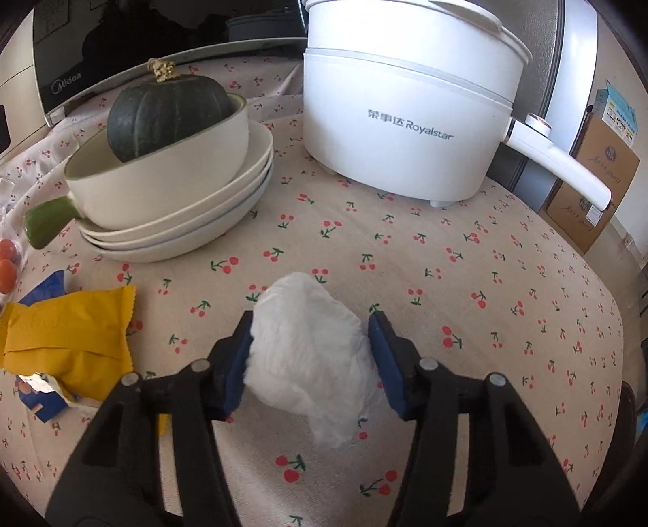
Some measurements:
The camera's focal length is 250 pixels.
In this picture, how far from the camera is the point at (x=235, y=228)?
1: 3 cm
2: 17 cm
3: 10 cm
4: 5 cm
2
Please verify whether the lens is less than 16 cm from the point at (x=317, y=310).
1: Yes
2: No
1
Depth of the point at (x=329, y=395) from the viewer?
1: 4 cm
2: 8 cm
2
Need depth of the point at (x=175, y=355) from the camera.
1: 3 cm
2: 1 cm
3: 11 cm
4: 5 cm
3
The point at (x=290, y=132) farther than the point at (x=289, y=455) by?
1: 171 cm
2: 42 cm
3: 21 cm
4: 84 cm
3
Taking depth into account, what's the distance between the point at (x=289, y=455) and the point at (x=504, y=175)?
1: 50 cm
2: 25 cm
1
